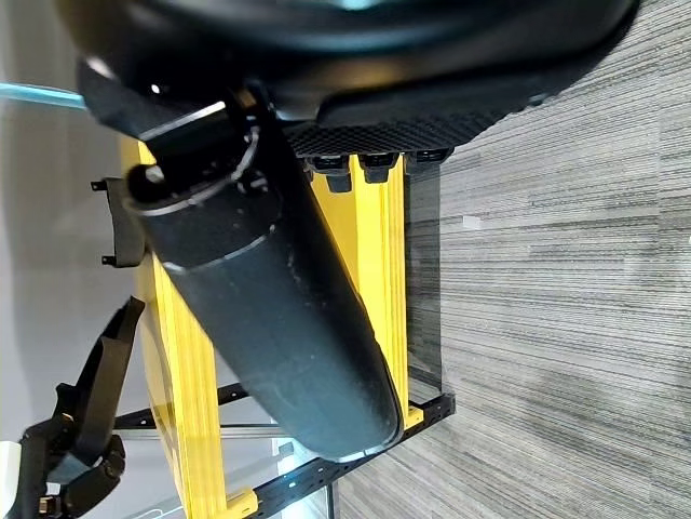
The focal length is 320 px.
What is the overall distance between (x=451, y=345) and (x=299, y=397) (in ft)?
2.520

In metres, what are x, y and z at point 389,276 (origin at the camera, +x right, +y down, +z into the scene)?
(0.093, 0.013, 0.659)

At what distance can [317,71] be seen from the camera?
5.0cm

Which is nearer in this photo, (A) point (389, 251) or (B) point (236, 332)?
(B) point (236, 332)

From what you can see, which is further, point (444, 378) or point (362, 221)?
point (444, 378)

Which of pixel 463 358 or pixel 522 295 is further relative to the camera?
pixel 463 358

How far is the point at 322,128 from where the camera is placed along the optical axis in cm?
6.5

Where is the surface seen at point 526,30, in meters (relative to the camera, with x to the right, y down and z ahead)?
(0.026, -0.034, 0.046)

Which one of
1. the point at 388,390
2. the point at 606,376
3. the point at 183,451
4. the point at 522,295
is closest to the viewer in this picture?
the point at 388,390

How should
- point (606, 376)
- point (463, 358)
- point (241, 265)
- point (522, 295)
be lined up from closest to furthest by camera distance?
point (241, 265) < point (606, 376) < point (522, 295) < point (463, 358)

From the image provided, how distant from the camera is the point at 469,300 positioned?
0.742 meters

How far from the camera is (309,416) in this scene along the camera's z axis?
3.28 inches

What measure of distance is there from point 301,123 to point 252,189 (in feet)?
0.058

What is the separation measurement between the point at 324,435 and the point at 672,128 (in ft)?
2.145

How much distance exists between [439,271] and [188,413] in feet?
1.972

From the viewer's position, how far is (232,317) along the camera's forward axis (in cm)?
6.5

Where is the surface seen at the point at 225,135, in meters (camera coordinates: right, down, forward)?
(-0.019, -0.022, 0.053)

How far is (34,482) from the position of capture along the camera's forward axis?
1.131ft

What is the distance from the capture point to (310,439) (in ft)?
0.293

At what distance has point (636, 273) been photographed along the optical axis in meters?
0.506

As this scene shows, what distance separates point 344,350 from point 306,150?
1.95 inches

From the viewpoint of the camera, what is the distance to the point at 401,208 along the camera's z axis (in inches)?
26.35

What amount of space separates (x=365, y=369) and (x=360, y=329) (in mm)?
11
